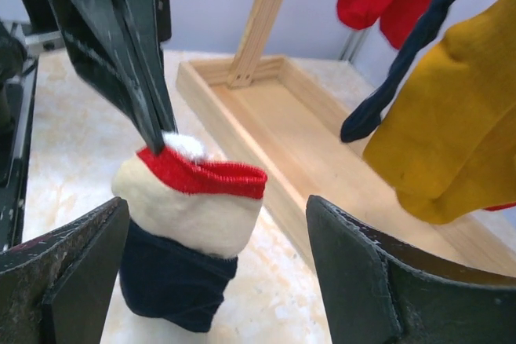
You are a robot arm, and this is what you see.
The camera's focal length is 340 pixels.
How far should you strafe to line up with the red-cuffed sock at (188, 226)? (in cm)
=> left by 1.4 cm
